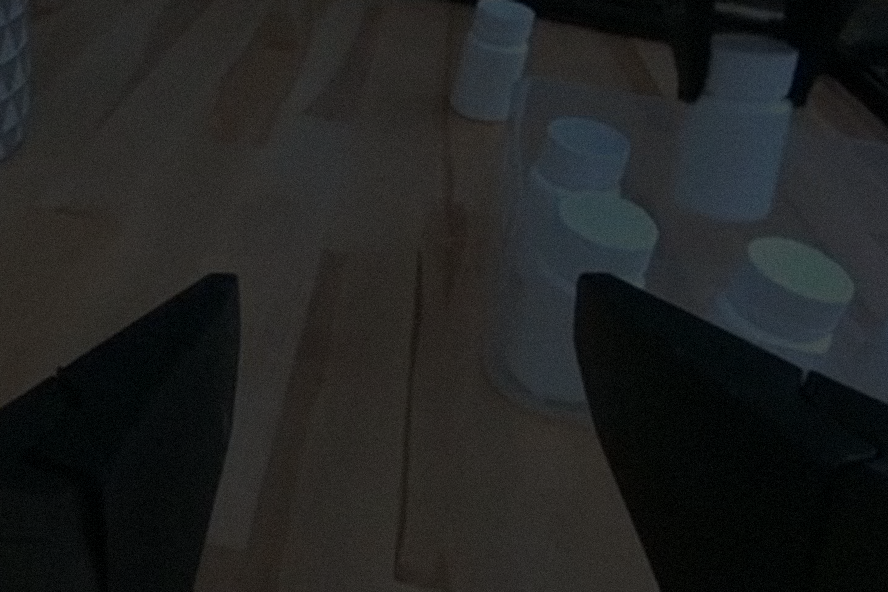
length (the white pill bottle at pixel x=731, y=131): 2.9 in.
